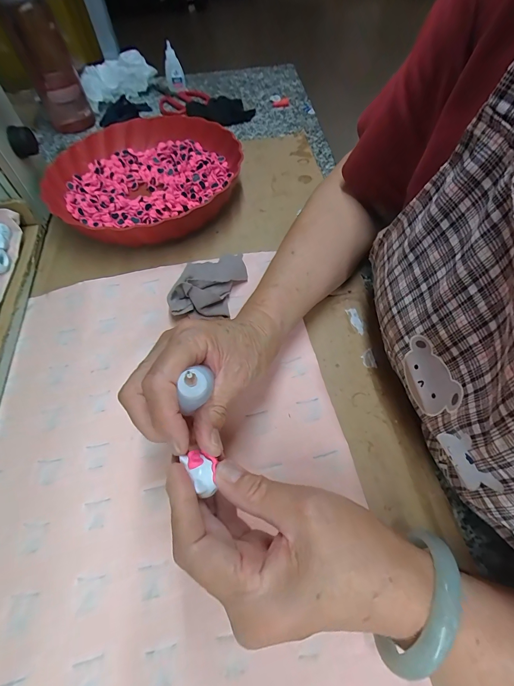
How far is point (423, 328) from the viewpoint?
0.200 m

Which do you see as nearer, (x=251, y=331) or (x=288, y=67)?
(x=251, y=331)

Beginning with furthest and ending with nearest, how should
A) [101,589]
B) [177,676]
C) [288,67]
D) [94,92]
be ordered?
[288,67] → [94,92] → [101,589] → [177,676]

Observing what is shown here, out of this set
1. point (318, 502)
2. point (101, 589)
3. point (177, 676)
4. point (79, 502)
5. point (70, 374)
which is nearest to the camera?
point (318, 502)

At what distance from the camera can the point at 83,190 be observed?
1.398ft

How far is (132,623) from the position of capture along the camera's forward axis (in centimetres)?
20.1

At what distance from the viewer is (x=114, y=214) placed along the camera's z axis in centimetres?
40.1

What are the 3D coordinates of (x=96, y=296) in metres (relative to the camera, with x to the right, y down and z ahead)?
(-0.174, -0.051, 0.345)

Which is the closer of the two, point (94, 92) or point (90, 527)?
point (90, 527)

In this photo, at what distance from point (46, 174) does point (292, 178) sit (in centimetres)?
32.3

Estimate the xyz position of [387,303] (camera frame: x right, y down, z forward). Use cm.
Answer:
(9.4, -2.8, 23.1)

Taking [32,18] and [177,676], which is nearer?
[177,676]

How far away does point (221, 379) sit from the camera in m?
0.208

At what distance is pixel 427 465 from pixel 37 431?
321 mm

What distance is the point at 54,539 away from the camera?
0.748 ft

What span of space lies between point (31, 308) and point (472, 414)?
407 millimetres

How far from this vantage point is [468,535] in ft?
0.737

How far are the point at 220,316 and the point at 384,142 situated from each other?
0.203m

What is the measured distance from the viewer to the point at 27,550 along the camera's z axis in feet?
0.739

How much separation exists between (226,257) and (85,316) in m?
0.164

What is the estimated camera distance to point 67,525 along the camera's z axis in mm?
232

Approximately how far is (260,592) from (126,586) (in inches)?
5.20

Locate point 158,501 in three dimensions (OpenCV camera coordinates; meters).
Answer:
(-0.074, 0.119, 0.237)
